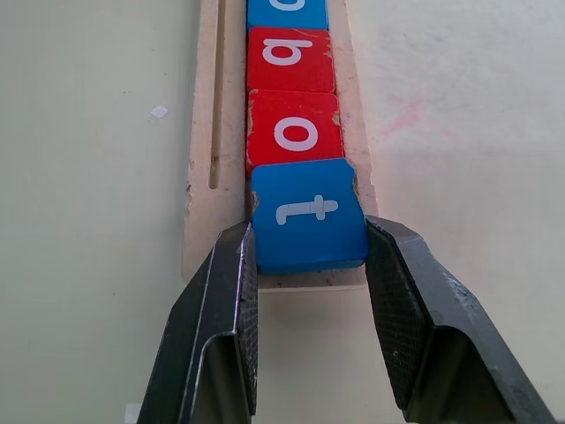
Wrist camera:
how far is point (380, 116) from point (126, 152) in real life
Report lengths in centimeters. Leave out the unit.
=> 9.5
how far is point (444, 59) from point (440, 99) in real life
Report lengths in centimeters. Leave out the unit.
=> 2.2
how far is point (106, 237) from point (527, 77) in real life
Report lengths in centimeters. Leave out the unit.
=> 17.6
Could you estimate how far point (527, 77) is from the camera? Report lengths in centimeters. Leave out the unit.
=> 14.6
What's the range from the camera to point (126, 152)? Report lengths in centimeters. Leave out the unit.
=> 12.2
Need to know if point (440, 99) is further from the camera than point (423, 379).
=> Yes.
